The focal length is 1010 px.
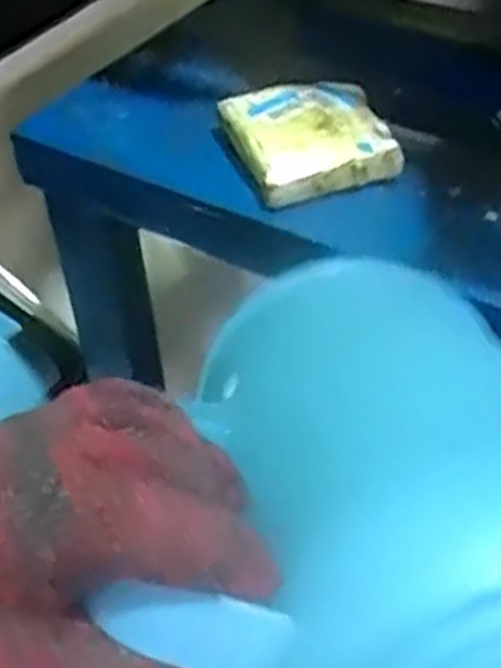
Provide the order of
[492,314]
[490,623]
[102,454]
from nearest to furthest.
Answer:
[490,623] < [102,454] < [492,314]

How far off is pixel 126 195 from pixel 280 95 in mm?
130

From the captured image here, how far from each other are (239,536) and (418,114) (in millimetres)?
465

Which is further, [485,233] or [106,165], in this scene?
[106,165]

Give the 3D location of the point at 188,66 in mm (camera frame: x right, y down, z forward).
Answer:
(-44, -190, 729)

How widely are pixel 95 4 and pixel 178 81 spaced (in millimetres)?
349

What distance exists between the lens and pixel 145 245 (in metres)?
0.721

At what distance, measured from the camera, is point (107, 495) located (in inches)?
9.74

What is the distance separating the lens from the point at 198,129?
679 millimetres

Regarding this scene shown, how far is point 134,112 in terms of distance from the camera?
69.7 centimetres

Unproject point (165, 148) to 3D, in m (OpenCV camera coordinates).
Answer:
(-0.056, -0.122, 0.674)

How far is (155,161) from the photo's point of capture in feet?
2.200

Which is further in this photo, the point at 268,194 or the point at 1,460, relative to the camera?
the point at 268,194

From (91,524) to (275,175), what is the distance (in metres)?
0.371

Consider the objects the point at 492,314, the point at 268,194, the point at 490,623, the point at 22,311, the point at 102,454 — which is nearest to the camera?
the point at 490,623

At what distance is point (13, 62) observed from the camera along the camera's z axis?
96.1cm

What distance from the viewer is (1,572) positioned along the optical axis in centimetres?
24.7

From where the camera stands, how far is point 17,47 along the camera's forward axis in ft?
3.156

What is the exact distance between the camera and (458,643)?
23.3cm

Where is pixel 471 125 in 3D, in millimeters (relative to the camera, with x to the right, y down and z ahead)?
(136, -129, 640)

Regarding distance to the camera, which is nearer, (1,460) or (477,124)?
(1,460)

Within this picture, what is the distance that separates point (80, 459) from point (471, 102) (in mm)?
452

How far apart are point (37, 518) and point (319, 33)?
50.8cm
